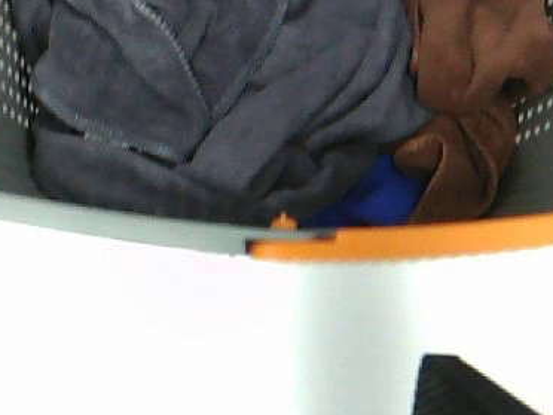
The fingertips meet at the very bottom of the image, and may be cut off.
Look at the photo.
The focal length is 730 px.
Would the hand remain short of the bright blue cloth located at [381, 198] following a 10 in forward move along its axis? no
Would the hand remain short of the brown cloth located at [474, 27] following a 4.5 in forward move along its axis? yes
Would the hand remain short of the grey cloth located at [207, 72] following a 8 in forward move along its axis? yes
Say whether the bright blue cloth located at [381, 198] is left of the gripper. no
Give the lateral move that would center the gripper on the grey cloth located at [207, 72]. Approximately 1.2 cm right.
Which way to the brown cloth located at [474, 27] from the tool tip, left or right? right
